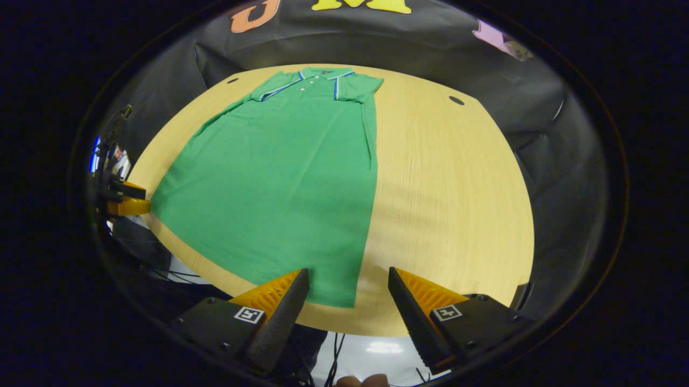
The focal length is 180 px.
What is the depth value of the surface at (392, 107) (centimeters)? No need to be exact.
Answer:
around 30 cm
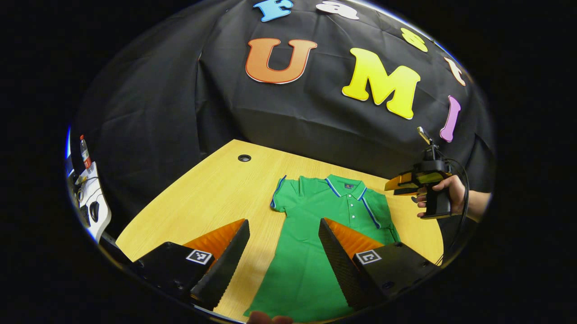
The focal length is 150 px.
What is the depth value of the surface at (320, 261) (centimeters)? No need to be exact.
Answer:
around 23 cm
